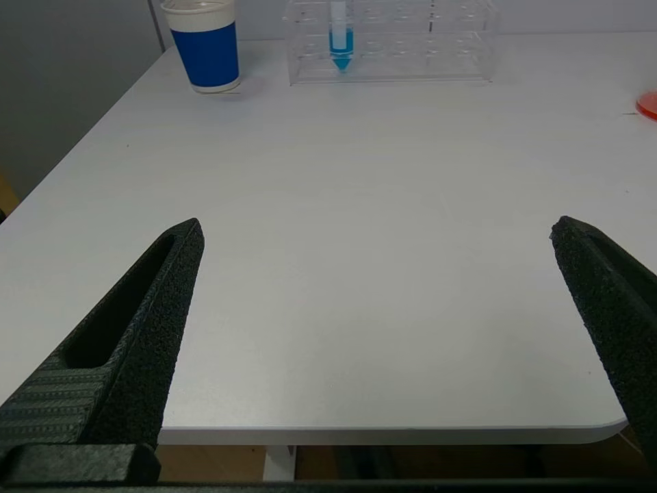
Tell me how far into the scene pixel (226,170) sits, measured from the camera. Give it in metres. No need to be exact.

0.40

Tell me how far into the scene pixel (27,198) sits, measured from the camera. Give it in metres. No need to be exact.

0.39

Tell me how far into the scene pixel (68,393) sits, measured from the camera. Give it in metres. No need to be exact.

0.07

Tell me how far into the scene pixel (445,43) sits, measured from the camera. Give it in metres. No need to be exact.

0.58

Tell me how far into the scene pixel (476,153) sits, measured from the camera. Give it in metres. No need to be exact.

0.40

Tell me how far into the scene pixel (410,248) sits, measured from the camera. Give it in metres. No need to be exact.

0.31

